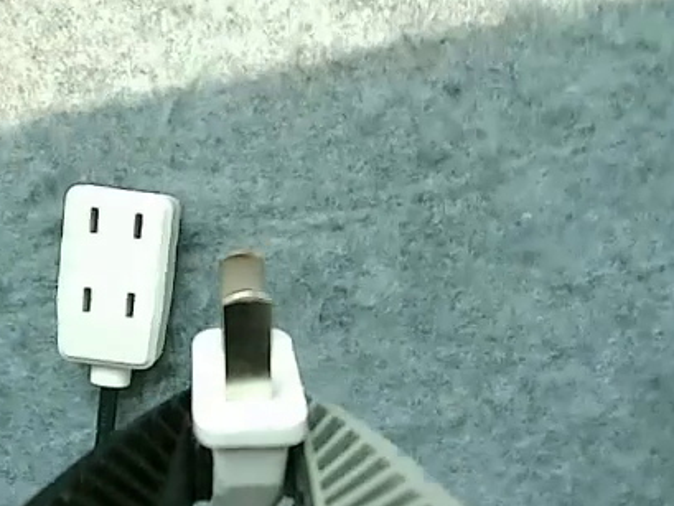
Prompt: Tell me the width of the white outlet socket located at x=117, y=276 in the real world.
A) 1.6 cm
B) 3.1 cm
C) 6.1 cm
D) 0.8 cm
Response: B

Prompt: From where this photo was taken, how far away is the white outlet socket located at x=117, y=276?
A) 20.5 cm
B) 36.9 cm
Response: A

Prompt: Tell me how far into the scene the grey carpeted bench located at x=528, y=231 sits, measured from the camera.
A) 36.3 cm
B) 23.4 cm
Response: B

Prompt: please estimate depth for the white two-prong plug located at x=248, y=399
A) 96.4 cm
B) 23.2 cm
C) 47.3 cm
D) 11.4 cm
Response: D

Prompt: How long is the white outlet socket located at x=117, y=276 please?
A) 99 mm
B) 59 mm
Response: B

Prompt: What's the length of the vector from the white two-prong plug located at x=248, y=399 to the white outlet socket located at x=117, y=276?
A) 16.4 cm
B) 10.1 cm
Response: B

